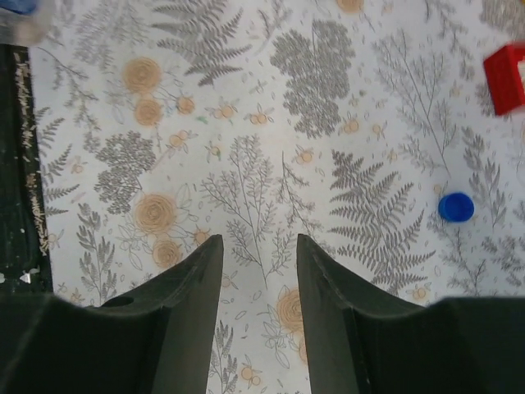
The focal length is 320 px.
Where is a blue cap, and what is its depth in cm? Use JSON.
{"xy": [456, 205], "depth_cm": 31.9}
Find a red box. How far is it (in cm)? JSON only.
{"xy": [505, 85], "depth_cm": 32.1}
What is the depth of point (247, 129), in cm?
33.2
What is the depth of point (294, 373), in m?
0.310
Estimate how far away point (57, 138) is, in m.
0.328
